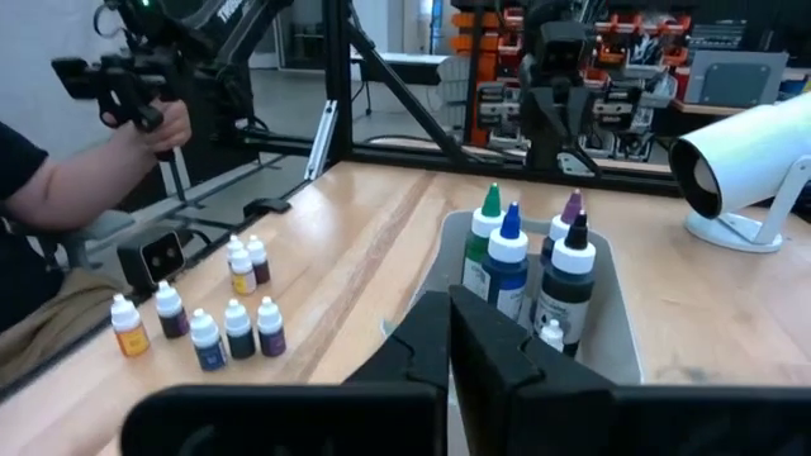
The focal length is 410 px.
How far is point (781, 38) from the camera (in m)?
3.007
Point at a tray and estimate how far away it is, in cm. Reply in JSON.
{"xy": [606, 354], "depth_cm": 27.6}
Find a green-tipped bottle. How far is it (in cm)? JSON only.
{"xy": [488, 215], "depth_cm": 31.7}
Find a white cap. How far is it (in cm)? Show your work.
Position in the image: (269, 322)
Edges: (269, 297), (269, 333)
Apparent span = 333 − 297 = 36 px
Actual span ≈ 2.7 cm
Distance from the camera = focal length × actual span / apparent span = 410 × 2.7 / 36 = 30.8 cm
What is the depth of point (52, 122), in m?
1.685
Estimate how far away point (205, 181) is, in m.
2.818
